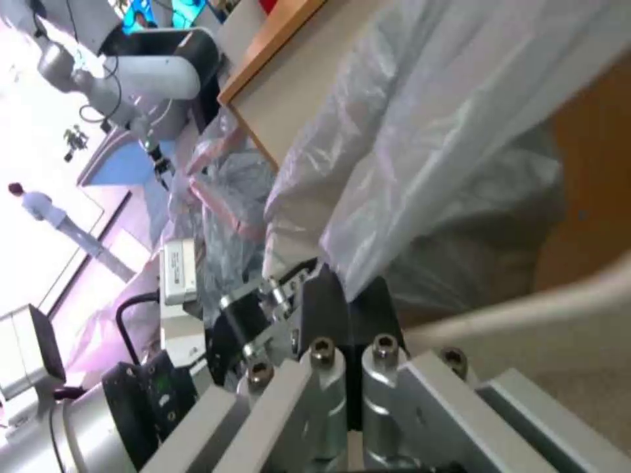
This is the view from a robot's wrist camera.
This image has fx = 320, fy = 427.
depth reading for pixel (x=184, y=123): 3.75 metres.
larger camera distance pixel (x=322, y=41) or pixel (x=67, y=23): Pixel (x=67, y=23).
pixel (x=261, y=194) or pixel (x=52, y=120) farther away: Pixel (x=52, y=120).
dist pixel (x=184, y=123) to pixel (x=67, y=23): 2.60 metres.
